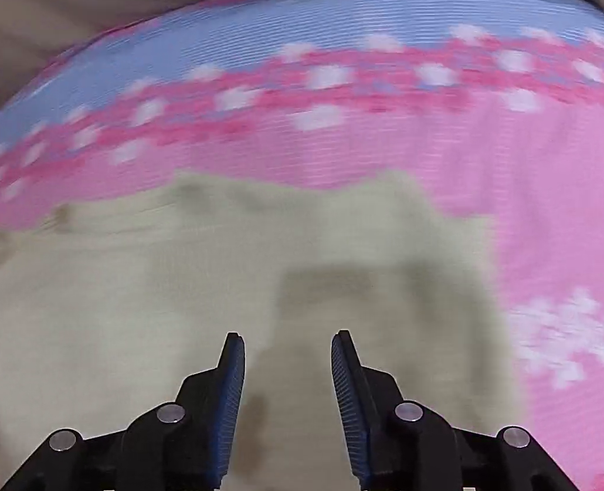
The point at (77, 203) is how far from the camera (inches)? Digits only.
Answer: 12
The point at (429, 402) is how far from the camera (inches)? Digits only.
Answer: 7
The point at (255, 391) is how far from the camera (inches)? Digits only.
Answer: 8
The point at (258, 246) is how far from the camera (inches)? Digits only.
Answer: 10
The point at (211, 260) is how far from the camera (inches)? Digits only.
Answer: 10
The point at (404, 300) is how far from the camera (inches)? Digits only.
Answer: 9
